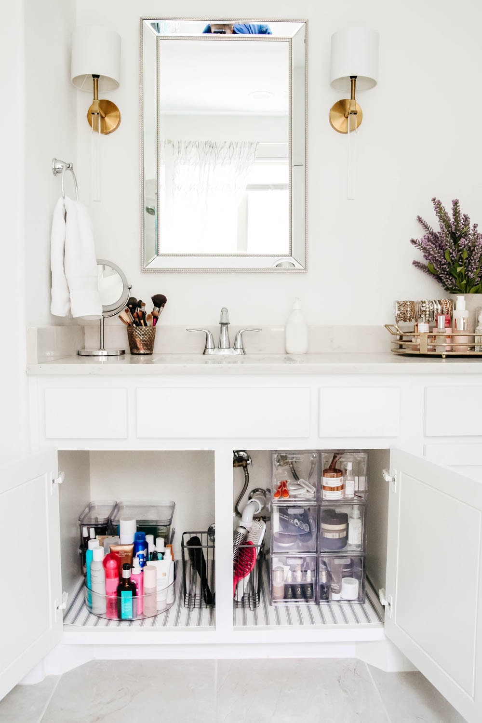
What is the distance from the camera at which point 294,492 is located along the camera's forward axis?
181 centimetres

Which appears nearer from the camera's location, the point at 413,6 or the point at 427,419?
the point at 427,419

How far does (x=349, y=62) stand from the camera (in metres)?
1.93

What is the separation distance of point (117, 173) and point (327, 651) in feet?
6.21

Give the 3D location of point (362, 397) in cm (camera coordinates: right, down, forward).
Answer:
(37, 11, 160)

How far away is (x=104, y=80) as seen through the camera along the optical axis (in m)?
2.00

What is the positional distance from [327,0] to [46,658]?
2554 mm

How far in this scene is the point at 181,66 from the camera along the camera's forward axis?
2049mm

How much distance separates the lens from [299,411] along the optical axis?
5.24ft

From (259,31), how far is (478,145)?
98cm

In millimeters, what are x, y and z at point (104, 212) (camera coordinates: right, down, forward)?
(-543, -595, 2086)

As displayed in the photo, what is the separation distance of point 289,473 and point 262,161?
1.21 meters

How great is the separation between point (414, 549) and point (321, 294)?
105 cm

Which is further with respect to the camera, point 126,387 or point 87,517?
point 87,517

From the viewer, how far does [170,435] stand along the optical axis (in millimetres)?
1584

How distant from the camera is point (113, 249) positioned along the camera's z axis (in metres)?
2.10

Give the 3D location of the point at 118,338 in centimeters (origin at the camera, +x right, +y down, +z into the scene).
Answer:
(-50, -9, 212)

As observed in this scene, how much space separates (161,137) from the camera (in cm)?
206

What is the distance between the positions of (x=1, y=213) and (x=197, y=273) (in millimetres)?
774

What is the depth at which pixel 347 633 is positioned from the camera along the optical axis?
165 cm

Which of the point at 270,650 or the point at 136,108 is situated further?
the point at 136,108
